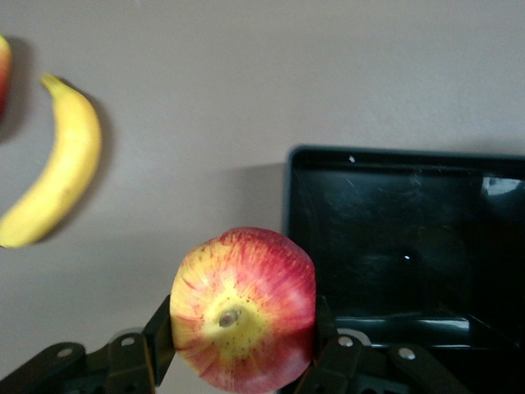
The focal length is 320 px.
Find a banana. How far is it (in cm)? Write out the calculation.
Location: (53, 189)
Edge pixels: (34, 242), (78, 91)
Apparent span = √((78 - 34)² + (242 - 91)²) = 157 px
Real span ≈ 17.0 cm
Distance from the camera = focal length · real span / apparent span = 320 · 17.0 / 157 = 34.6 cm
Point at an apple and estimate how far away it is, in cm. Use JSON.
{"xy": [243, 296], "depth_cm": 12.6}
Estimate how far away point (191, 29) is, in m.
0.345
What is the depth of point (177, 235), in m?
0.366
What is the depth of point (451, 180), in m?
0.367
